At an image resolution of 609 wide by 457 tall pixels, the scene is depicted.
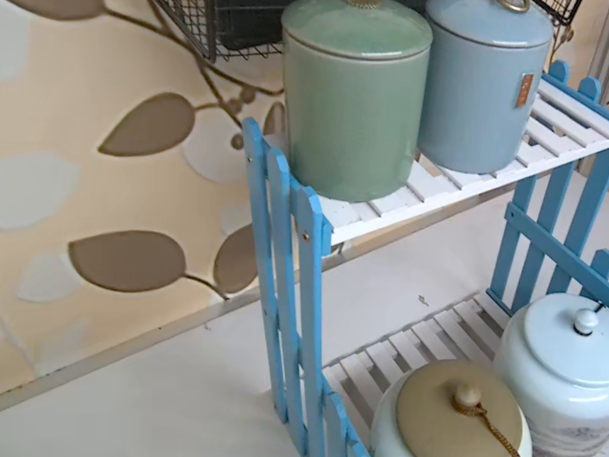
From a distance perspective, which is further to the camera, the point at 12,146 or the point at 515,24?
the point at 12,146

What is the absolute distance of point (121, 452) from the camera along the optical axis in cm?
50.3

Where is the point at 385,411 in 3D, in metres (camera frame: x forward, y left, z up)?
(0.389, -0.064, -0.132)

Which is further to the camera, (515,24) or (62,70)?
(62,70)

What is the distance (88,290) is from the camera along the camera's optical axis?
0.569 meters

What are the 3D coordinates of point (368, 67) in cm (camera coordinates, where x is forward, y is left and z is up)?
(25.9, -3.4, 7.4)

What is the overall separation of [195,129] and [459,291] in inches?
13.91

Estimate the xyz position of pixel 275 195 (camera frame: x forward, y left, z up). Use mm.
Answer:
(333, 14, 19)

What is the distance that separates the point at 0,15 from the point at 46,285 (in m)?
0.224

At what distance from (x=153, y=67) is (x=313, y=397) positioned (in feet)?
0.968

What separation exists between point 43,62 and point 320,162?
26.2cm

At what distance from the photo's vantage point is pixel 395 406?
0.381 meters

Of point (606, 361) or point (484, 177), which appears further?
point (606, 361)

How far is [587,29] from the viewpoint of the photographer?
0.755 m

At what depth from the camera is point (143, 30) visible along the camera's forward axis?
0.472m

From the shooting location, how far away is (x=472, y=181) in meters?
0.328

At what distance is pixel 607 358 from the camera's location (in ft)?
1.259

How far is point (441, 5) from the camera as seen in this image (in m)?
0.300

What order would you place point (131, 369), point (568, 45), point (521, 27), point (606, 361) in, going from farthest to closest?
point (568, 45) > point (131, 369) > point (606, 361) > point (521, 27)

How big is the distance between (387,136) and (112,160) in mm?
310

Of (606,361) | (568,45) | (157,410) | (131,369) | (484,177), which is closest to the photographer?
(484,177)

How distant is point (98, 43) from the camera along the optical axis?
46.2cm

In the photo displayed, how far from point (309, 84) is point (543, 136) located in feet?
0.663
